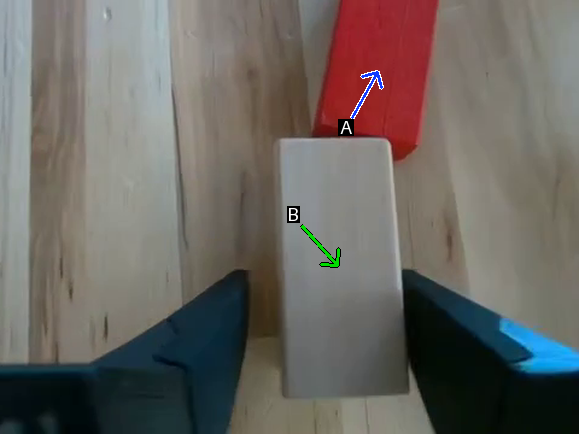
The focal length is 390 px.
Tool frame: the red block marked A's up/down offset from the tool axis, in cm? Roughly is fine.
up 6 centimeters
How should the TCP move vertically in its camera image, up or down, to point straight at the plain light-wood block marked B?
up
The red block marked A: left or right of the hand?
right
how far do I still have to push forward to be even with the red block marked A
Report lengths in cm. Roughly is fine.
3 centimeters
